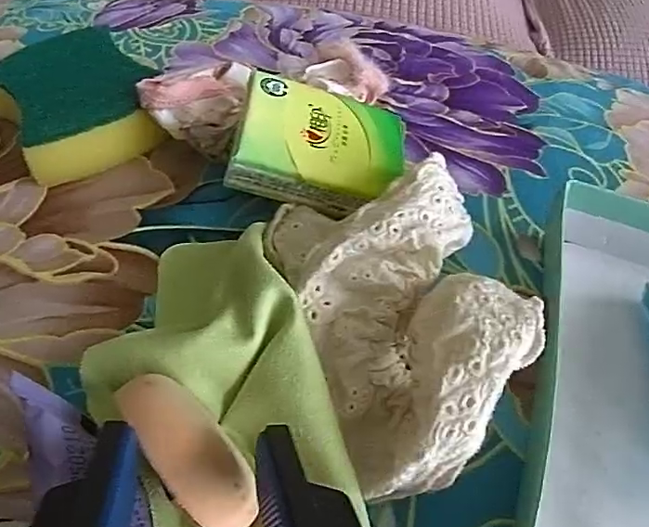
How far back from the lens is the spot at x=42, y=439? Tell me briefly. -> Roughly 10.9 cm.
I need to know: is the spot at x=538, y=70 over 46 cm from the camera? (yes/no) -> no
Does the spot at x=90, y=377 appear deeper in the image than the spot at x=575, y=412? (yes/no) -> no
